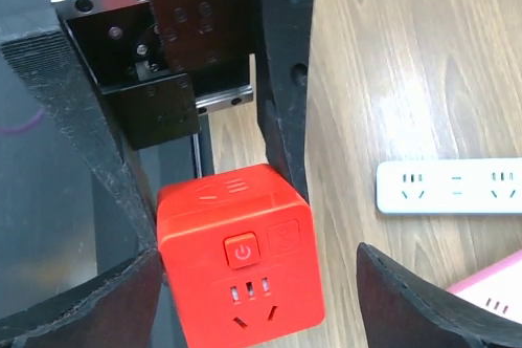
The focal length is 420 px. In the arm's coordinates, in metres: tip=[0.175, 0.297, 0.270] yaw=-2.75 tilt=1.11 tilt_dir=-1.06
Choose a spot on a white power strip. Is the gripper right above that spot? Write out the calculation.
White power strip: at (491, 186)
Going straight down, the gripper lands at: (268, 259)
Offset right in the image: about 0.134 m
Offset up in the image: about 0.070 m
Image right, in the arm's axes = (cos(yaw), sin(yaw)) = (cos(-2.75), sin(-2.75)) = (-0.924, -0.382)
Image up, in the arm's axes = (-sin(yaw), cos(yaw)) = (0.382, -0.924)
Move = offset right * image right + offset up * image up = 0.134 * (-0.924, -0.382) + 0.070 * (0.382, -0.924) = (-0.097, -0.116) m
Target = tip + move = (0.175, 0.297) + (-0.097, -0.116) = (0.078, 0.181) m
Length of the move = sqrt((-0.097)^2 + (-0.116)^2) = 0.151 m
Lined up (within 0.02 m)? 0.151 >= 0.02, so no
